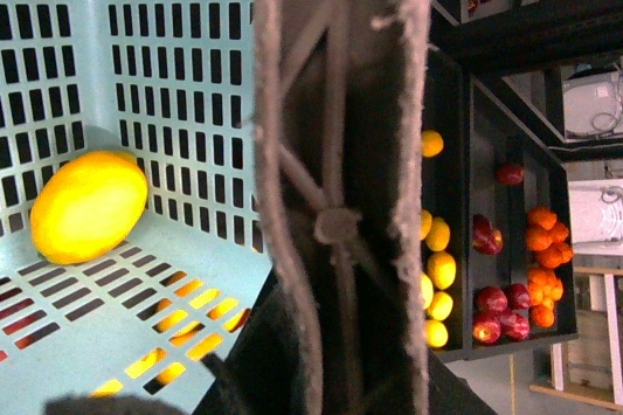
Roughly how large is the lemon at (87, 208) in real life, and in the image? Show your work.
Physical size: about 8.3 cm
Edges: (42, 254), (136, 160)
Size in the image = sqrt((136 - 42)^2 + (254 - 160)^2) = 133 px
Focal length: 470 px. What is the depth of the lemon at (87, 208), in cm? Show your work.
Depth = focal length * physical size / size in the image = 470 * 8.3 / 133 = 29.3 cm
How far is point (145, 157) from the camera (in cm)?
32.3
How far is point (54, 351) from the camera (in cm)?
23.7
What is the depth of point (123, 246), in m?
0.323
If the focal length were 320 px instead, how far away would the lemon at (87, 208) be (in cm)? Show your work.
Depth = focal length * physical size / size in the image = 320 * 8.3 / 133 = 20.0 cm
